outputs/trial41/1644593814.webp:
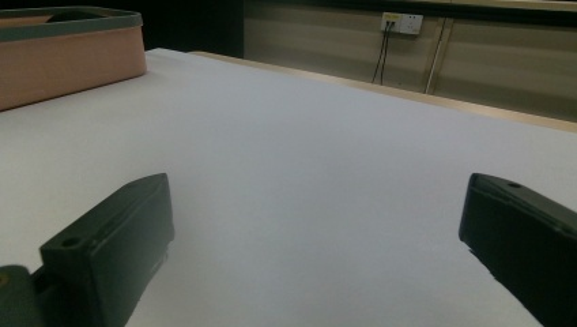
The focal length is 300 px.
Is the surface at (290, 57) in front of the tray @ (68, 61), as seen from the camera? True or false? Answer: false
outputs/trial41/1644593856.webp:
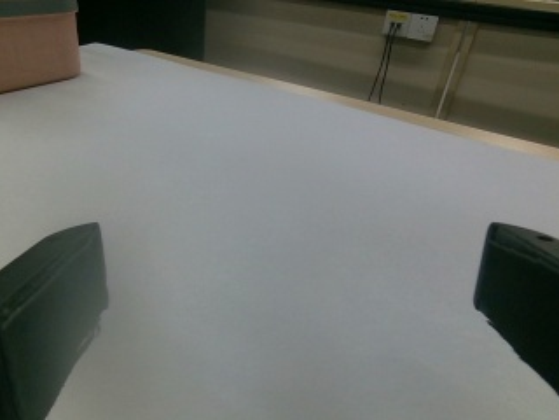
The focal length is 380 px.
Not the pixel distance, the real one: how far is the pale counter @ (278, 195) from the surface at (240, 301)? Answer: 10.6 cm
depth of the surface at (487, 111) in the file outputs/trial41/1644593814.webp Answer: 43.9 cm
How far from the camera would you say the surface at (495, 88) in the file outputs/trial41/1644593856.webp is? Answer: 134.6 cm
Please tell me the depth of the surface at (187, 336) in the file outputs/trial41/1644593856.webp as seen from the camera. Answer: 17.2 cm
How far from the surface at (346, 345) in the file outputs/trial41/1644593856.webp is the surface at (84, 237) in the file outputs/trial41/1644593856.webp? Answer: 13.3 cm
